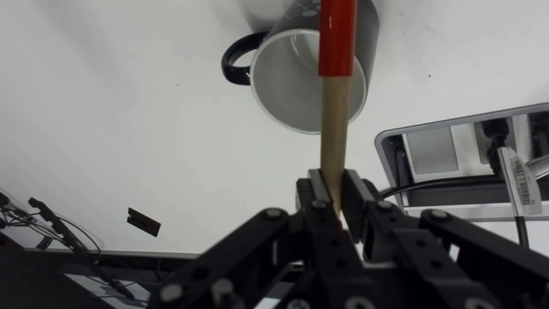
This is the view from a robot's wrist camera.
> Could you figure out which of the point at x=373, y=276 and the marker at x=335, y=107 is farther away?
The marker at x=335, y=107 lies farther out.
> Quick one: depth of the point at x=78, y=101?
Roughly 470 millimetres.
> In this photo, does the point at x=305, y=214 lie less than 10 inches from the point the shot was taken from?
Yep.
